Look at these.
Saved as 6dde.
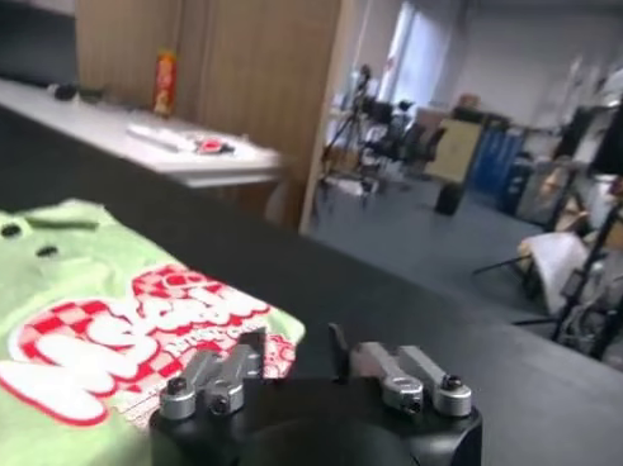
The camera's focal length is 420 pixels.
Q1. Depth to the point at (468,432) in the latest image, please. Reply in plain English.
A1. 0.14 metres or so.

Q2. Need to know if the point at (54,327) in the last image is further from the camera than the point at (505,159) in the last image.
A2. nope

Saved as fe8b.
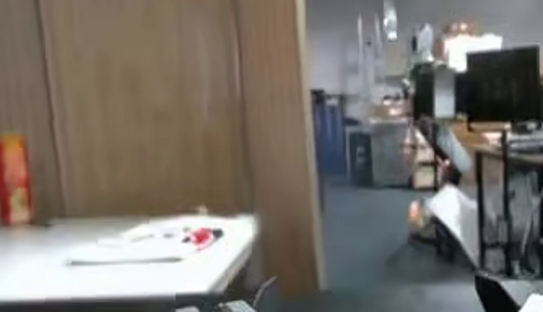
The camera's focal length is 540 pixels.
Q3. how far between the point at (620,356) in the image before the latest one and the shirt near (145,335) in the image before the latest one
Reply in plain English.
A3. They're about 2.82 metres apart.

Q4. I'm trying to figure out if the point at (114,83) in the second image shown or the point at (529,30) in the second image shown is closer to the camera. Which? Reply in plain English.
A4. Going with the point at (114,83) in the second image shown.

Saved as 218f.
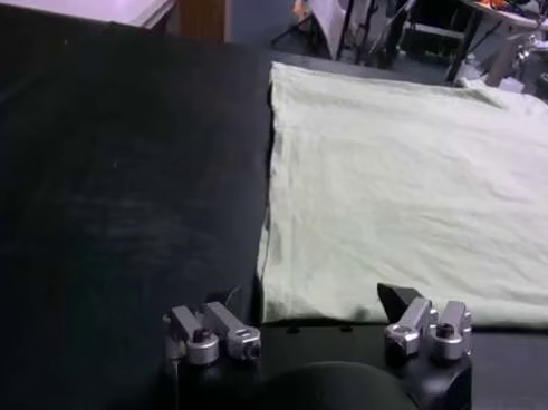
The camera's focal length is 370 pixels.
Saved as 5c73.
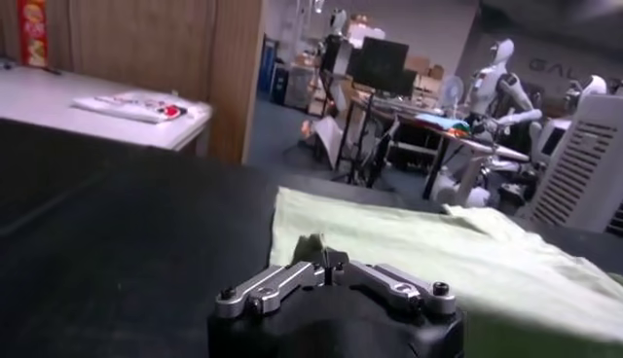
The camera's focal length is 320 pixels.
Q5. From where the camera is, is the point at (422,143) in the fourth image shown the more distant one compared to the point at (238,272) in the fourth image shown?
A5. yep

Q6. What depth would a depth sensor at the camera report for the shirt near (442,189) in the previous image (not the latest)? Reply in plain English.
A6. Depth: 0.36 metres.

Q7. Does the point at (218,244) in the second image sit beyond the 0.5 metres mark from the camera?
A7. yep

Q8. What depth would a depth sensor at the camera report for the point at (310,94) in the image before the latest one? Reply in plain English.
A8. Maybe 0.49 metres.

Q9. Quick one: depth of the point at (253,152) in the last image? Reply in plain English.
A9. It's about 3.32 metres away.

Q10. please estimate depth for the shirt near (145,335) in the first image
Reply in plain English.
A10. Looks like 0.21 metres.

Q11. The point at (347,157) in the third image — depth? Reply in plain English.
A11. That's 0.38 metres.

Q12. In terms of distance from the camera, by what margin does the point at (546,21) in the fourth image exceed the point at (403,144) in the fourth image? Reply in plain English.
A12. Looks like 2.36 metres.

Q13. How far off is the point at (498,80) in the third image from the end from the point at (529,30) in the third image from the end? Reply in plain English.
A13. Somewhere around 5.32 metres.

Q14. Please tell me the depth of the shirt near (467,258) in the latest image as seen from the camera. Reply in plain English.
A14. Looks like 0.44 metres.

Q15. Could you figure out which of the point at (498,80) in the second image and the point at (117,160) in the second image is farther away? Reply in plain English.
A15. Probably the point at (498,80) in the second image.

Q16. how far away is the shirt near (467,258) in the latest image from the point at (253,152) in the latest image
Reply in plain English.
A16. Roughly 3.01 metres in a straight line.

